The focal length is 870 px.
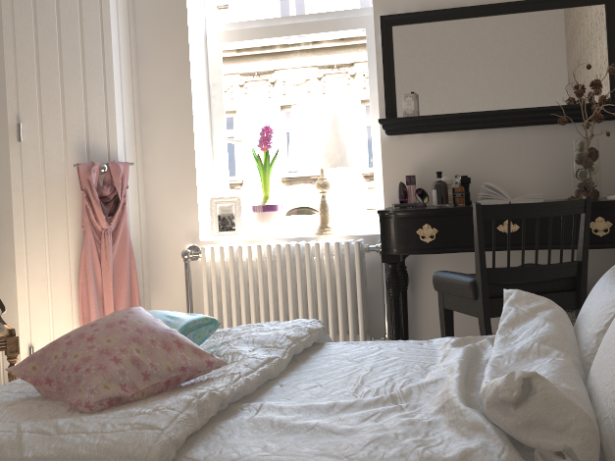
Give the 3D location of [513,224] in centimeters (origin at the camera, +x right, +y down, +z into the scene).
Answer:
(86, -3, 365)

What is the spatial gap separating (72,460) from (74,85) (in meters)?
2.80

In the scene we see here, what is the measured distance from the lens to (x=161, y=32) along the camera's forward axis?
14.3 ft

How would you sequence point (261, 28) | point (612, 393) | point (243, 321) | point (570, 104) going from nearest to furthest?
1. point (612, 393)
2. point (570, 104)
3. point (243, 321)
4. point (261, 28)

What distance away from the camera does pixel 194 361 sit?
1.98 m

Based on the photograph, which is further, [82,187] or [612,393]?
[82,187]

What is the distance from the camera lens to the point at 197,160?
4.39m

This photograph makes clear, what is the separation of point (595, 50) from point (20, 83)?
2614 millimetres

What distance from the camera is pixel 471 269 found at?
4078 millimetres

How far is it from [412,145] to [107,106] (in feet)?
4.85

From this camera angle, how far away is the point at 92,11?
4.08 metres

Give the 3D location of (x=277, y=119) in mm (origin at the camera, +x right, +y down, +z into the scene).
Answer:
(-160, -585, 4514)

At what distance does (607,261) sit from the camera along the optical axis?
3932 mm

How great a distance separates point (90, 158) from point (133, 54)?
2.10 feet

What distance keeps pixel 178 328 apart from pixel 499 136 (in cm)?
225

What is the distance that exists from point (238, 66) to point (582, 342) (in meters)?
2.89

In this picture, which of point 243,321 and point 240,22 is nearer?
point 243,321

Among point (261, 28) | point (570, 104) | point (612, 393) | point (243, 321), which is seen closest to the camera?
point (612, 393)

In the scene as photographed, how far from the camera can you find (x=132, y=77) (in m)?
4.35

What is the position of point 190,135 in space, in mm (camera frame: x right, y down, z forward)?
(-594, -482, 4367)

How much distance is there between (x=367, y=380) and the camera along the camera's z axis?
82.8 inches

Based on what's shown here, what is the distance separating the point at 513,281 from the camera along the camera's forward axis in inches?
121

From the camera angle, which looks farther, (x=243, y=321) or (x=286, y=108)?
(x=286, y=108)
